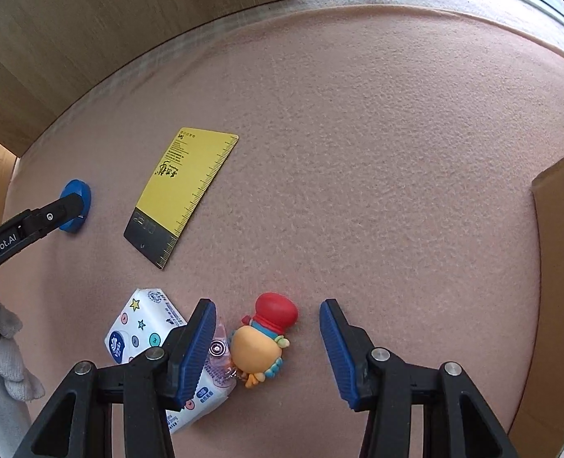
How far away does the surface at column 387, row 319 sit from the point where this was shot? In this image, the depth of the surface at column 387, row 319 is roughly 11.5 cm.
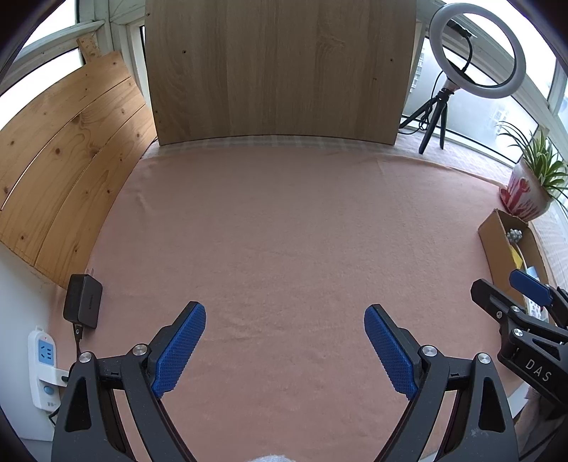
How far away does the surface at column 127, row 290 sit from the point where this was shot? In this image, the depth of the surface at column 127, row 290 is roughly 22.7 cm.
